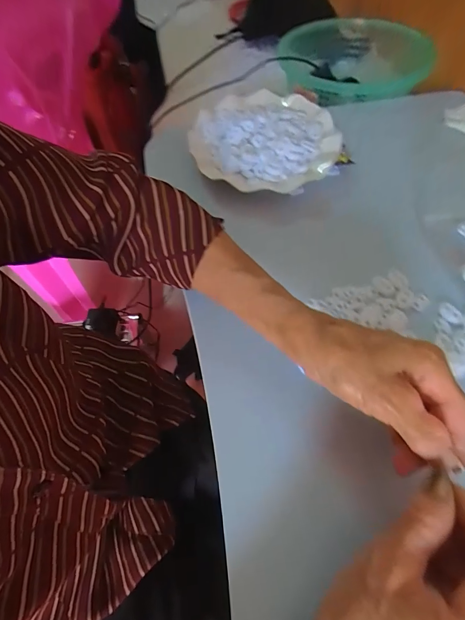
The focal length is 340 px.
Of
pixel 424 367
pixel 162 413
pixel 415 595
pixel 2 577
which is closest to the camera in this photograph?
pixel 415 595

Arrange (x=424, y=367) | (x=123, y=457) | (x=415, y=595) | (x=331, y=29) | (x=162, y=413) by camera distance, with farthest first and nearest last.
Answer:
1. (x=331, y=29)
2. (x=162, y=413)
3. (x=123, y=457)
4. (x=424, y=367)
5. (x=415, y=595)

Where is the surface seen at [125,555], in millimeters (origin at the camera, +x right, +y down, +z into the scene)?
(-106, 243, 333)

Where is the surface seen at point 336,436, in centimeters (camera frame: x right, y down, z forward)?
(8.5, 10.3, 27.4)

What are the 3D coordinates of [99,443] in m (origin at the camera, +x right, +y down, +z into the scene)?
(-0.123, 0.124, 0.310)

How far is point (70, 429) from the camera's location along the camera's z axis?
0.958ft

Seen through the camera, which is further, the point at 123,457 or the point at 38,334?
the point at 123,457

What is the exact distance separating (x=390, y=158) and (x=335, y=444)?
33.1 cm

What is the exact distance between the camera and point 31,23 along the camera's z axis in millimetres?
526

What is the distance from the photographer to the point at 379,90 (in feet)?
1.617

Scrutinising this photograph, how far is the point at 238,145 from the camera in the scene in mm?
403

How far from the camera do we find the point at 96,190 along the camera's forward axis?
0.842 ft

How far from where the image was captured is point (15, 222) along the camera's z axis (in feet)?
0.735

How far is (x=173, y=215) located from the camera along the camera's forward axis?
0.925 feet

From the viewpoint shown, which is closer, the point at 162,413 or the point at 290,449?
the point at 290,449

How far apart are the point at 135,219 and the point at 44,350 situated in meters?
0.129

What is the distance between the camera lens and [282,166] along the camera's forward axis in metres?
0.387

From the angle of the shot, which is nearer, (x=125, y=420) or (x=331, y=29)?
(x=125, y=420)

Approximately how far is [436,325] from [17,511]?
14.40 inches

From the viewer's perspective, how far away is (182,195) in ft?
0.968

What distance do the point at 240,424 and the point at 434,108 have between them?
0.484m

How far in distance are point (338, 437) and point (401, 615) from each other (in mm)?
124

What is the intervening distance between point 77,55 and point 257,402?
0.873m
